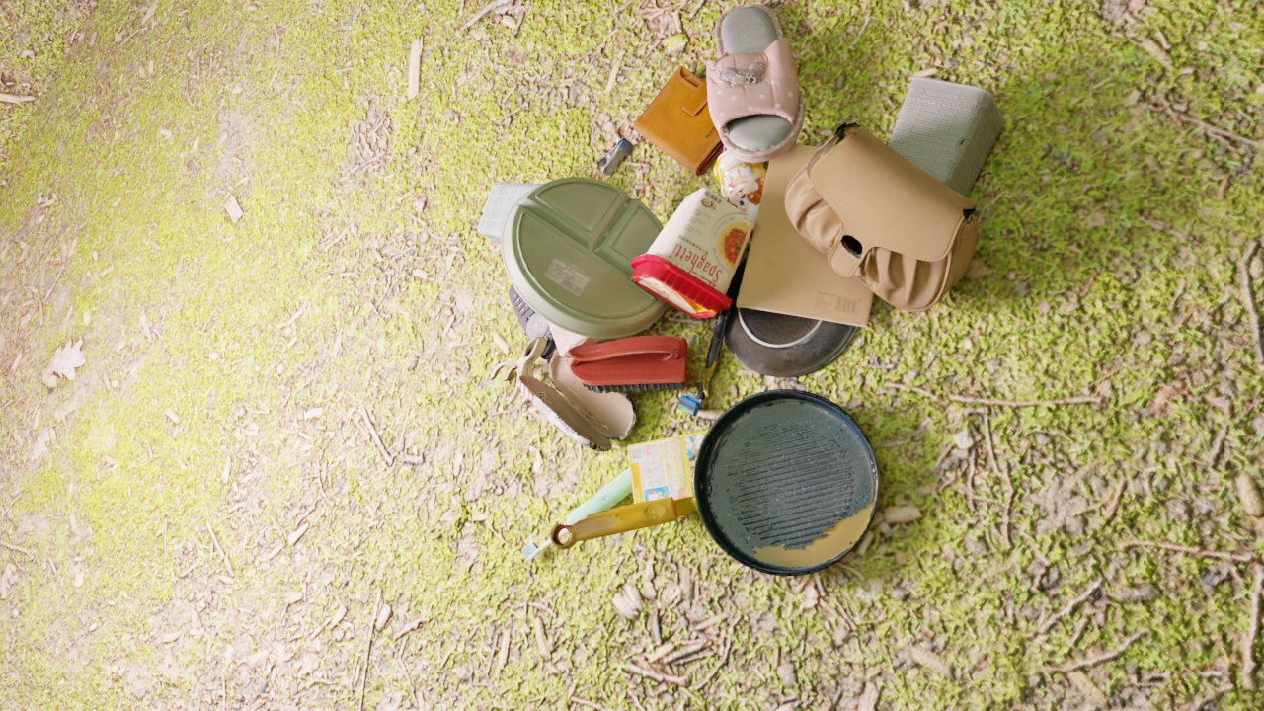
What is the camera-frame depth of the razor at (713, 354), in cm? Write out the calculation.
Edges: (731, 311), (684, 411)
Real size parallel to the image plane ≈ 13.3 cm
Size in pixels = sqrt((731 - 684)^2 + (411 - 311)^2) = 110 px
Focal length ≈ 910 px
Depth = focal length * real size / size in pixels = 910 * 13.3 / 110 = 110.0 cm
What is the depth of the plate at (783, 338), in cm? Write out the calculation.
Edges: (726, 324), (851, 344)
Real size parallel to the image plane ≈ 14.8 cm
Size in pixels = sqrt((851 - 726)^2 + (344 - 324)^2) = 127 px
Depth = focal length * real size / size in pixels = 910 * 14.8 / 127 = 106.0 cm
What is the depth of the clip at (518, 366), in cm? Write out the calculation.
Edges: (491, 381), (547, 338)
Real size parallel to the image plane ≈ 9.6 cm
Size in pixels = sqrt((547 - 491)^2 + (381 - 338)^2) = 71 px
Depth = focal length * real size / size in pixels = 910 * 9.6 / 71 = 123.0 cm
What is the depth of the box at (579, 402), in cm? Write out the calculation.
Edges: (519, 359), (629, 435)
Real size parallel to the image plane ≈ 16.9 cm
Size in pixels = sqrt((629 - 519)^2 + (435 - 359)^2) = 134 px
Depth = focal length * real size / size in pixels = 910 * 16.9 / 134 = 114.8 cm
